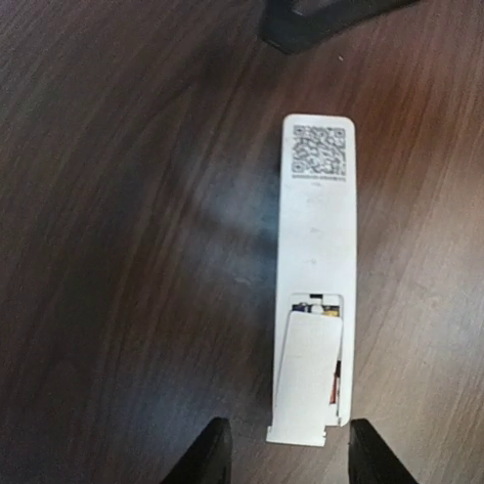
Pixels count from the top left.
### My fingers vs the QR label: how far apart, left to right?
About 1.4 centimeters right, I think.

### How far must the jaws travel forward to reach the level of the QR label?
10.2 centimeters forward.

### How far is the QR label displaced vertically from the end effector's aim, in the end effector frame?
6.8 centimeters up.

